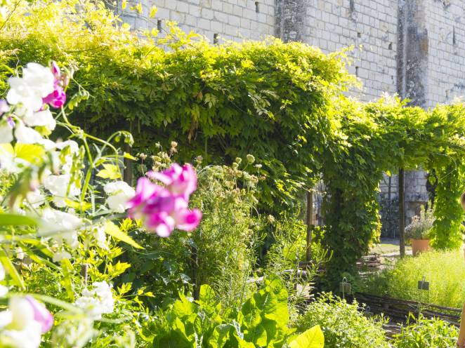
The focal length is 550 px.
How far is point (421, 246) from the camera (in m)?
9.258
